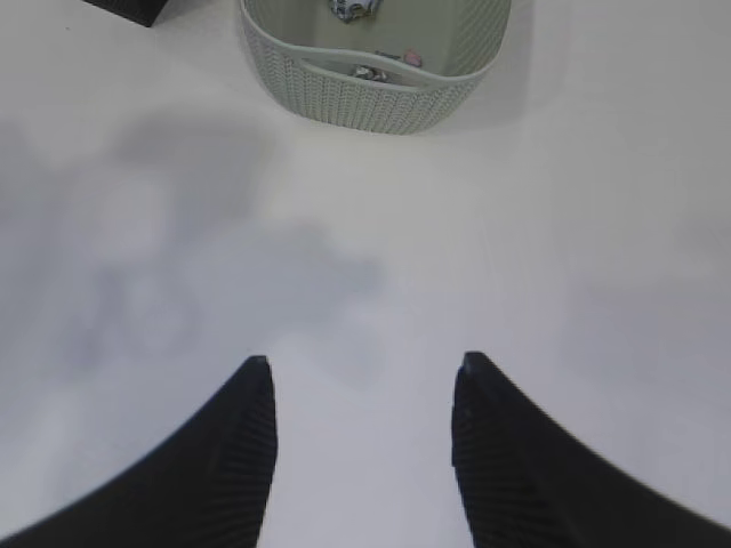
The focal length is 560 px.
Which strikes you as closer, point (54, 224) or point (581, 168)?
point (54, 224)

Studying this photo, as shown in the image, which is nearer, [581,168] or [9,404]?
[9,404]

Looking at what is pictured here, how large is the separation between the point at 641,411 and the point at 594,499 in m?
0.328

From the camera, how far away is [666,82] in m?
0.432

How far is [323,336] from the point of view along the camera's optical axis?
34.1 centimetres

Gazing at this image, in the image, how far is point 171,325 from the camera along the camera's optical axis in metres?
0.331

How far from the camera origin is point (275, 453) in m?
0.116

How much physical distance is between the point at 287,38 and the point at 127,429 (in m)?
0.271

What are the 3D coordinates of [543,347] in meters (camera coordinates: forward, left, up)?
(0.358, -0.112, -0.061)

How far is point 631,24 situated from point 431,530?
1.300 feet

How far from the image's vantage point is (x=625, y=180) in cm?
40.2

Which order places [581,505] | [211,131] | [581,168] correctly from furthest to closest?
[581,168] > [211,131] > [581,505]

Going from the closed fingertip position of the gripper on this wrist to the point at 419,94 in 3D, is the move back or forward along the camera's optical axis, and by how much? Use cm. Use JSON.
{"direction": "forward", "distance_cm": 18.9}

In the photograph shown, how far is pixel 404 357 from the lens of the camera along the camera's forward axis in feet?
1.129

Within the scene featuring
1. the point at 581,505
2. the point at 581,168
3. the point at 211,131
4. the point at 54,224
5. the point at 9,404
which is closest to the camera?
the point at 581,505

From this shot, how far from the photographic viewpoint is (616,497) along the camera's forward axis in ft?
0.227

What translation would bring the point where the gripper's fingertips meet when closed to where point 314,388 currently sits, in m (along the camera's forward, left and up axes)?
(0.211, 0.030, -0.055)

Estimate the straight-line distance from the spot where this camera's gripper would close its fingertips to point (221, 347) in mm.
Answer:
229

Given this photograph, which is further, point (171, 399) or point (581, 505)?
point (171, 399)

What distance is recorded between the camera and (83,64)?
37.1 centimetres

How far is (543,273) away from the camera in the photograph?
37.2 cm

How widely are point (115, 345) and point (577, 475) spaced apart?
0.304 meters

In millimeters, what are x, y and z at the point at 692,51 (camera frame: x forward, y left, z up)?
(443, -255, 157)

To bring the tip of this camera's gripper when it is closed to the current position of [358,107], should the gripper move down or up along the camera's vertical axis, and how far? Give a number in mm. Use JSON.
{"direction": "up", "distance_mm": 114}

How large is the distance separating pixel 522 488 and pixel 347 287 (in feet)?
0.907

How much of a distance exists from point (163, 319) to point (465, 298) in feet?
0.608

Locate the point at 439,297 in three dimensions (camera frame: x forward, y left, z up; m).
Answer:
(0.358, -0.046, -0.029)
